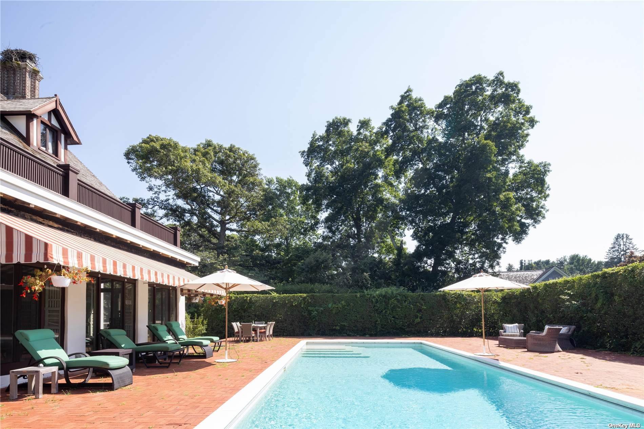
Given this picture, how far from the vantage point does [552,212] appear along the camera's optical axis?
114 feet

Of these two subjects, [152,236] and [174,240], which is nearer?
[152,236]

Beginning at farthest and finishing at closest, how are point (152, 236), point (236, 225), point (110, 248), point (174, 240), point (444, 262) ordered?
1. point (236, 225)
2. point (444, 262)
3. point (174, 240)
4. point (152, 236)
5. point (110, 248)

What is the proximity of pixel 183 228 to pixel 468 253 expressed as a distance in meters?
23.4

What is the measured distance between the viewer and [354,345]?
22078 mm

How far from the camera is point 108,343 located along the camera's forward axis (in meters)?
13.2

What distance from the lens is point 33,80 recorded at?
20.1 metres

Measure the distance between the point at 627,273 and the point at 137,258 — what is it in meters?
15.7

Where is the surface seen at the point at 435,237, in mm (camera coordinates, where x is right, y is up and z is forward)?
(8291, -1703, 33688)

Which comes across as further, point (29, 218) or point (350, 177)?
point (350, 177)

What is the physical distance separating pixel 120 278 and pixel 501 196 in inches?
994

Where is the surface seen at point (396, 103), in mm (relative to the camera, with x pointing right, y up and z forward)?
(6087, 9068, 37406)

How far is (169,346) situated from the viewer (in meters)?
12.6

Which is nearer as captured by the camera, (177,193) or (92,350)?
(92,350)

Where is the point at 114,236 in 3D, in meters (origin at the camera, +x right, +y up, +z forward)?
(-6.61, -0.70, 14.60)

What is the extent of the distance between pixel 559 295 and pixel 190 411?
654 inches

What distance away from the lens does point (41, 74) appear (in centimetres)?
2042

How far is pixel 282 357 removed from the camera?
14.8 metres

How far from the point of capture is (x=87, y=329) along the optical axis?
12961 mm

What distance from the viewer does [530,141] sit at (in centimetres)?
3491

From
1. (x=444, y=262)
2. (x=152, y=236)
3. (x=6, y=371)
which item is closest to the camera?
(x=6, y=371)

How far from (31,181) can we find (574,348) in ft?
60.0

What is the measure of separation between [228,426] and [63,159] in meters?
14.0
